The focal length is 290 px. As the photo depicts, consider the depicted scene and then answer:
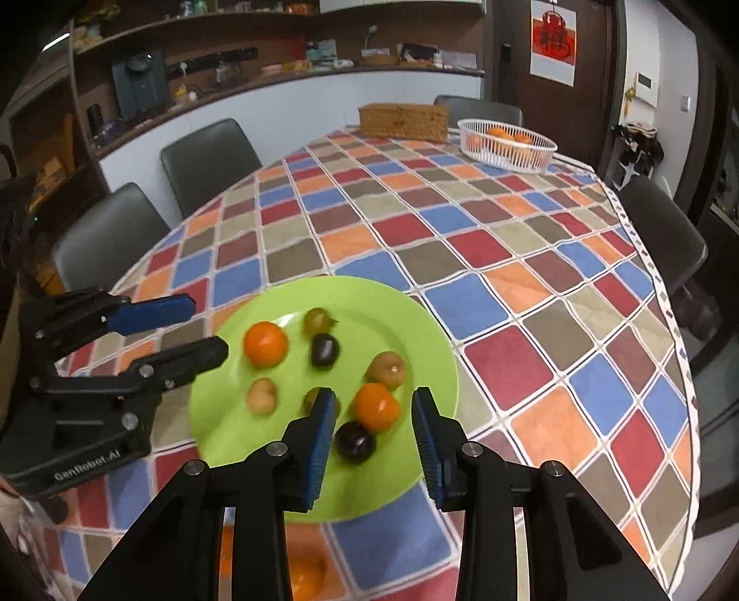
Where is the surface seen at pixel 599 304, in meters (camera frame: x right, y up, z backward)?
(0.277, 0.017, -0.270)

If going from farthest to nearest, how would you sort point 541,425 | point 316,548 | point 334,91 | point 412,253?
point 334,91
point 412,253
point 541,425
point 316,548

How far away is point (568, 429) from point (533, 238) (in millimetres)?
278

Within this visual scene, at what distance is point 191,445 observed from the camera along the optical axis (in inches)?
7.55

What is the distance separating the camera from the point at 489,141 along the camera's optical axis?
1.728ft

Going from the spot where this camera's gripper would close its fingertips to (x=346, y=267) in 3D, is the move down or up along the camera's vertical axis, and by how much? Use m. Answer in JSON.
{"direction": "up", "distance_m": 0.095}

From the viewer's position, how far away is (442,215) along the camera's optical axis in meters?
0.394

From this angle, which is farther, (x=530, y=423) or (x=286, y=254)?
(x=286, y=254)

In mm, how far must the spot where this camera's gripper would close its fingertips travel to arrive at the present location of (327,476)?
89

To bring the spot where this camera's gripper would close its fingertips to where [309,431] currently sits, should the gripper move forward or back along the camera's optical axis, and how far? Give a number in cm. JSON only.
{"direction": "back", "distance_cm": 4.3}

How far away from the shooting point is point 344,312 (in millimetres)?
266

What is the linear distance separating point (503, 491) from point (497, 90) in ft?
7.575

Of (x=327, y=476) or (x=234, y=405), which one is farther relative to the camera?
(x=234, y=405)

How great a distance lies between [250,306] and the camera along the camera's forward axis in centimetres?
26.6

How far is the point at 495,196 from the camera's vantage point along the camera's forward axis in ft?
1.447

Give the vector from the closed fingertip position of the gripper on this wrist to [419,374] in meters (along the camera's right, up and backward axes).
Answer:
(0.034, -0.007, -0.087)

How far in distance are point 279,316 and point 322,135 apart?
5.377 ft

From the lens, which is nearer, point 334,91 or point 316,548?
point 316,548

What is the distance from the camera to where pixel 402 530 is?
0.152 m

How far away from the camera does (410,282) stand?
304 mm

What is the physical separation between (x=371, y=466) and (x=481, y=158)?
26.54 inches

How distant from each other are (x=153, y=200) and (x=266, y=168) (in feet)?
1.698

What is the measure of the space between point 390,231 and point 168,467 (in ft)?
1.222

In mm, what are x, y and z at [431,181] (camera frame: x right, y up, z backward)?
(106, 254, -480)

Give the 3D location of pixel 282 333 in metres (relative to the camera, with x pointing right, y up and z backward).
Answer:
(-0.076, -0.013, -0.231)

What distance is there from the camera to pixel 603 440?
17.1 cm

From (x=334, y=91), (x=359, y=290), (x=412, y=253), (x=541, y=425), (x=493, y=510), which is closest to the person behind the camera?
(x=493, y=510)
